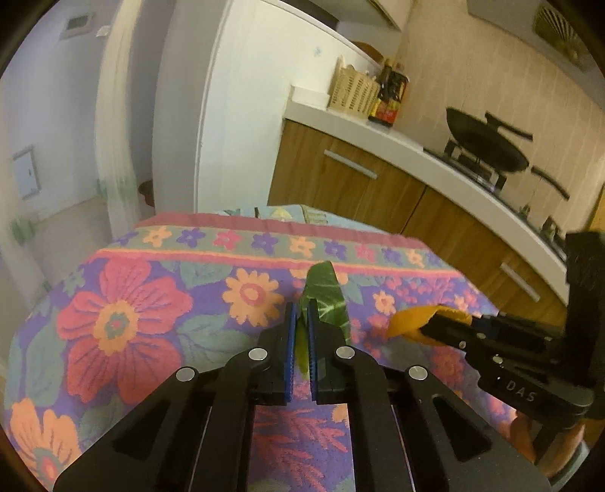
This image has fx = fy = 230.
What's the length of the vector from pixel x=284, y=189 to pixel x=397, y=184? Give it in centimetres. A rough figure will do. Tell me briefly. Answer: The segment joining pixel x=284, y=189 and pixel x=397, y=184 has a length of 33 centimetres.
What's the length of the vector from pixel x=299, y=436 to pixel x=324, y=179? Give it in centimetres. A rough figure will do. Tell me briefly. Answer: The segment joining pixel x=299, y=436 and pixel x=324, y=179 has a length of 54 centimetres.
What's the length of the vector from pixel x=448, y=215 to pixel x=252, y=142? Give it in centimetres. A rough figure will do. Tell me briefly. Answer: The segment joining pixel x=448, y=215 and pixel x=252, y=142 has a length of 48 centimetres.
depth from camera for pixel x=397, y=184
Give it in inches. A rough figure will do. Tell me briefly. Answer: The distance between the lens and pixel x=397, y=184 is 18 inches.
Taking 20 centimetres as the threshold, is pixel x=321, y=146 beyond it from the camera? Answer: Yes
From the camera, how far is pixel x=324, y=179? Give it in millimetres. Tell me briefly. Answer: Measured from the camera, pixel x=324, y=179 is 563 millimetres away.
